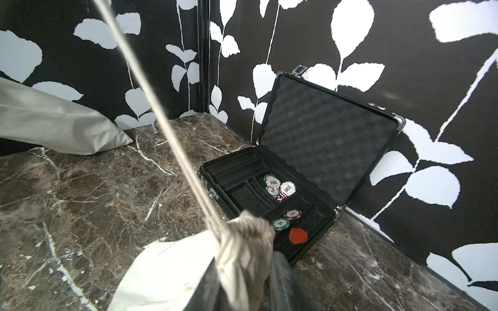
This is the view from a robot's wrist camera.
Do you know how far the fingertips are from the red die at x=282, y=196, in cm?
Approx. 34 centimetres
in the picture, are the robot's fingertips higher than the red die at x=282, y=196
No
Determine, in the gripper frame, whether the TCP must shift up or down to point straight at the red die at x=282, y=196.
Down
